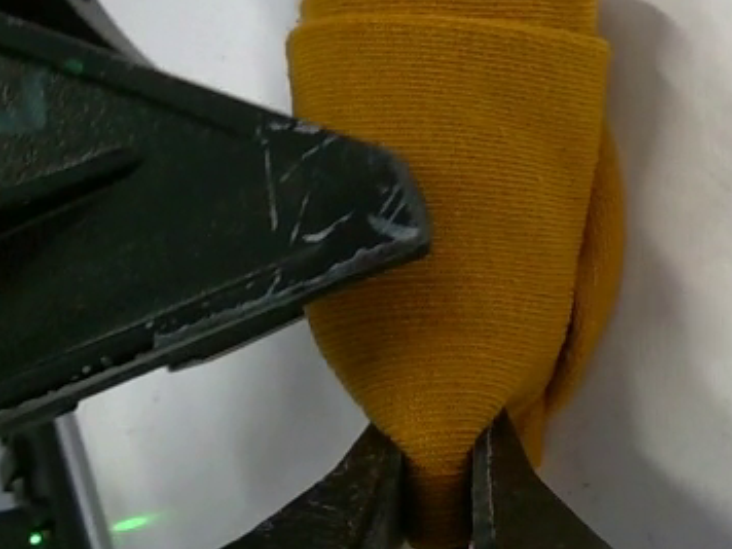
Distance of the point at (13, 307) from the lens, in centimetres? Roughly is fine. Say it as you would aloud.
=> Eleven centimetres
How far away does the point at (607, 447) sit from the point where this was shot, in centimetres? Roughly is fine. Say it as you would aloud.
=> Fourteen centimetres
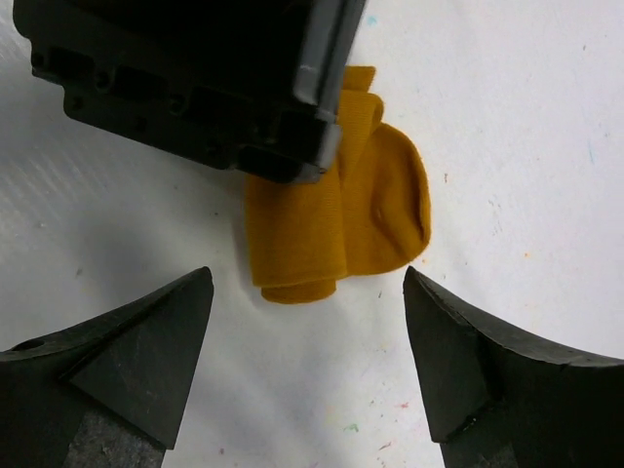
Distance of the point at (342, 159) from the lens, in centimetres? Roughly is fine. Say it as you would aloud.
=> Seventeen centimetres
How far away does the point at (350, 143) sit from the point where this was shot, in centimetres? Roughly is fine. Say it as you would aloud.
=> Seventeen centimetres
